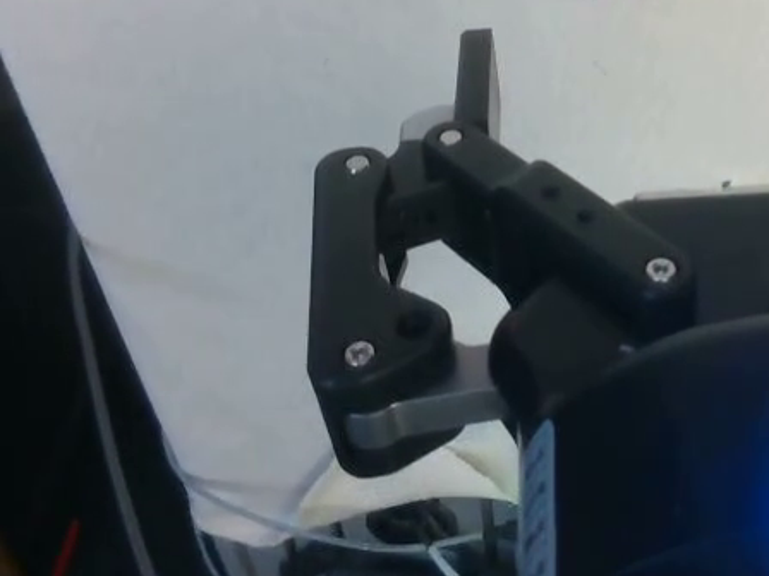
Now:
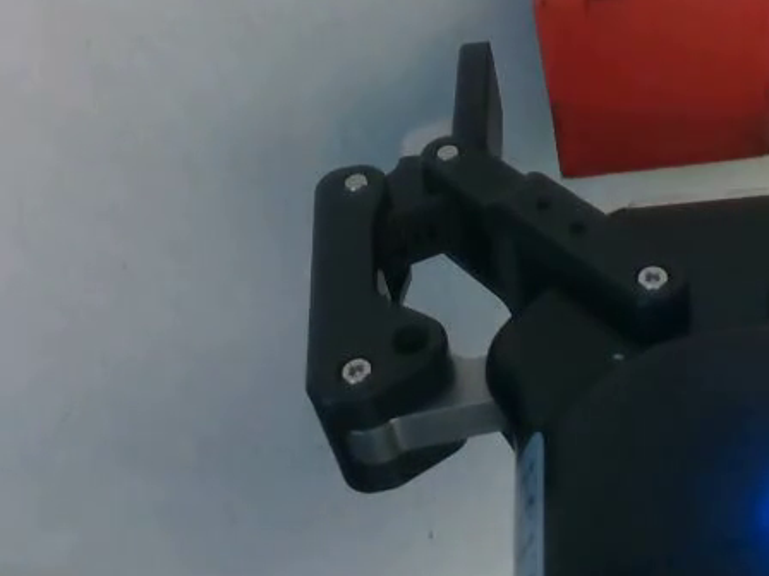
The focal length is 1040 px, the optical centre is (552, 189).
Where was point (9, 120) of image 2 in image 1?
out of view
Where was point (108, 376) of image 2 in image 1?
[302, 142]
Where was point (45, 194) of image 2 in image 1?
[287, 12]
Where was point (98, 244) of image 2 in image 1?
[312, 47]
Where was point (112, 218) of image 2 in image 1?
[324, 30]
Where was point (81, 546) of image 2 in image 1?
[258, 279]
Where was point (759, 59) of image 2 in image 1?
out of view
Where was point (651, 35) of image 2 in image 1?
out of view
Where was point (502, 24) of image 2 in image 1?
out of view
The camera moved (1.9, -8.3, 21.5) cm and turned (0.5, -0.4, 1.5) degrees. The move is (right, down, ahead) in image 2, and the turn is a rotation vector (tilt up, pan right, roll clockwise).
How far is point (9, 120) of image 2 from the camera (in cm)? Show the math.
Same point in image 1: out of view, so can't triangulate
Depth by eye ≈ 29.5 cm
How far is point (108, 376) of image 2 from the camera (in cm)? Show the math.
Same point in image 1: (302, 142)
Lens distortion: small
With the camera's turn undone = (302, 142) rotated by (-0.5, 0.4, -1.5) degrees = (309, 158)
Shift in y = 158 - 376 = -218 px
Pixels from centre = 158 - 189 = -31 px
Depth = (focal length × move down - pixels from centre × move ahead) / shift = (1040 × (-8.3) - (-31) × 21.5) / (-218) = (-8632 - (-666.5)) / (-218) = -7965.5 / (-218) = 36.5 cm
